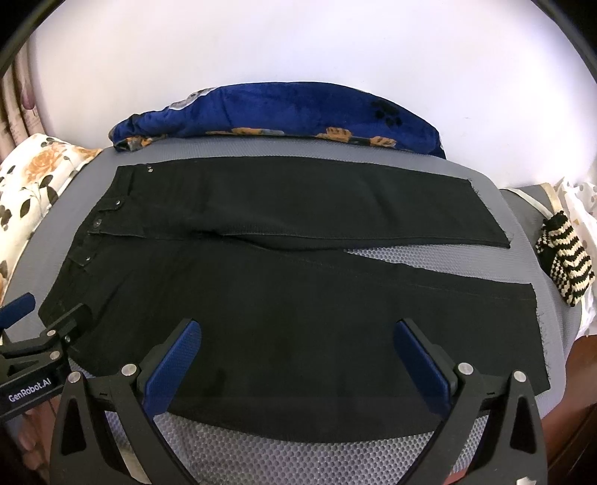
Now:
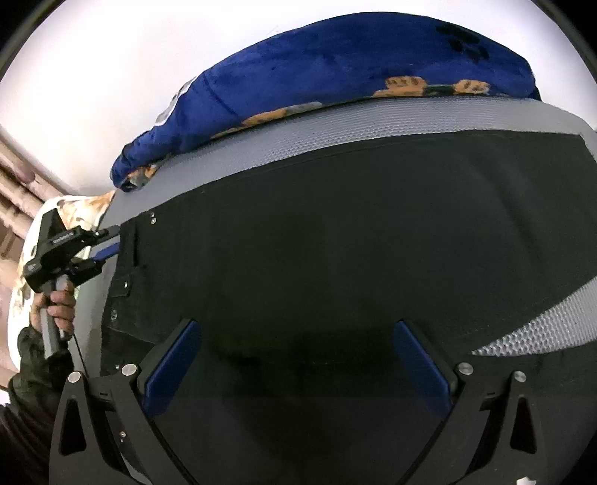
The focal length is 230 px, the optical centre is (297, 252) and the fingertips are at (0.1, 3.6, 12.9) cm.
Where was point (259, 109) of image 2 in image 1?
[246, 125]
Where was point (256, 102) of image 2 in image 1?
[247, 120]
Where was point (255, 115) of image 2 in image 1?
[241, 127]
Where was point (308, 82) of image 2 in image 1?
[281, 118]
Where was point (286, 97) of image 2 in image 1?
[265, 123]
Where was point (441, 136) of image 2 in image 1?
[349, 163]
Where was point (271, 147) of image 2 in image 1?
[246, 149]
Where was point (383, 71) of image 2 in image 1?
[326, 123]
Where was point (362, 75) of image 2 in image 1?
[313, 122]
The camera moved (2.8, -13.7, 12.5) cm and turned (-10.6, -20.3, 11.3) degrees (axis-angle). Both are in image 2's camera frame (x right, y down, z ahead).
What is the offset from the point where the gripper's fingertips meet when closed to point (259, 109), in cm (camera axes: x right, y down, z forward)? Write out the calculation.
Same point in image 1: (246, 125)
Lens distortion: too large to triangulate
Estimated depth ≈ 25.2 cm
Right of the camera ≈ -4.9 cm
Down from the camera ≈ -18.4 cm
Offset = (right, down, depth) − fingertips = (-4.9, -18.4, 25.2) − (0.1, 3.6, 12.9) = (-5.0, -22.0, 12.3) cm
Between the fingers? no
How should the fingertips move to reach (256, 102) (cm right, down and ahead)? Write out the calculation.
Same point in image 1: (247, 120)
Lens distortion: too large to triangulate
Estimated depth ≈ 24.3 cm
Right of the camera ≈ -5.2 cm
Down from the camera ≈ -19.0 cm
Offset = (right, down, depth) − fingertips = (-5.2, -19.0, 24.3) − (0.1, 3.6, 12.9) = (-5.3, -22.6, 11.4) cm
Between the fingers? no
